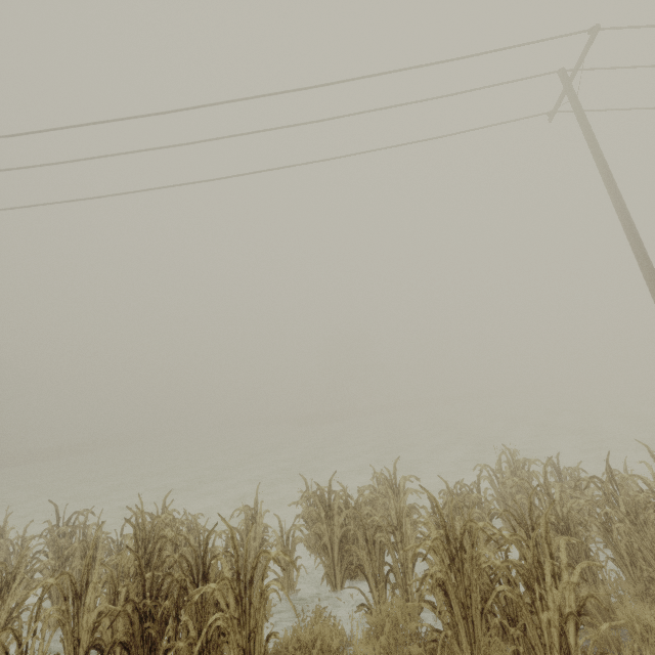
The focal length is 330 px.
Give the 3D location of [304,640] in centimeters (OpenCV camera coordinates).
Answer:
(-26, 359, 376)

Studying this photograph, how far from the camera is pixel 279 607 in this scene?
5844 millimetres

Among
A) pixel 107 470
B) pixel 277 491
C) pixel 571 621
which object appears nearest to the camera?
pixel 571 621

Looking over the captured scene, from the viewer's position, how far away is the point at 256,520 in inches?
260

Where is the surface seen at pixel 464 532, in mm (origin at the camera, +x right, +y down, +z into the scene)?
(1392, 2090, 3336)

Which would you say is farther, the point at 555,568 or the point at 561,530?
the point at 561,530

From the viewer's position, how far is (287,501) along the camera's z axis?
12719 millimetres

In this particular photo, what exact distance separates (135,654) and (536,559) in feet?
12.5

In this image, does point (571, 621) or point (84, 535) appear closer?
point (571, 621)

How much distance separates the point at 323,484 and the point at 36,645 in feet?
34.4

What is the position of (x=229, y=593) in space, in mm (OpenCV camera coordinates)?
(-927, 2518, 3105)

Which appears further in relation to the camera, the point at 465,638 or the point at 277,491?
the point at 277,491

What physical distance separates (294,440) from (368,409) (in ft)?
79.9

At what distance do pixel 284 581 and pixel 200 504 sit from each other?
10.3 meters

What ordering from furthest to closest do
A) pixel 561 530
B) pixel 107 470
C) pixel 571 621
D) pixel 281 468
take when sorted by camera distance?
1. pixel 107 470
2. pixel 281 468
3. pixel 561 530
4. pixel 571 621

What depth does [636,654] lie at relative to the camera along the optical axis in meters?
3.03
